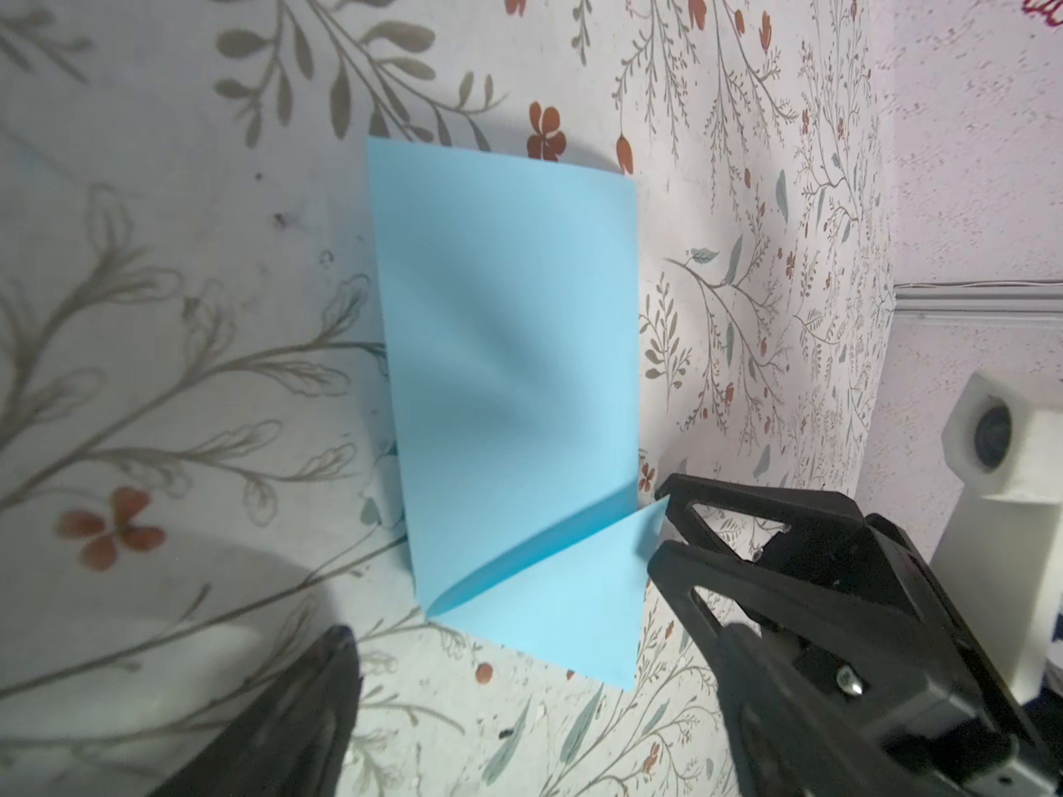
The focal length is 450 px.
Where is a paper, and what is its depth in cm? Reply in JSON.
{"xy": [507, 239], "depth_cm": 11.6}
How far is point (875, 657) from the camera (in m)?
0.127
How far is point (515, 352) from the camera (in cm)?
12.3
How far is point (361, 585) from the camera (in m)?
0.103
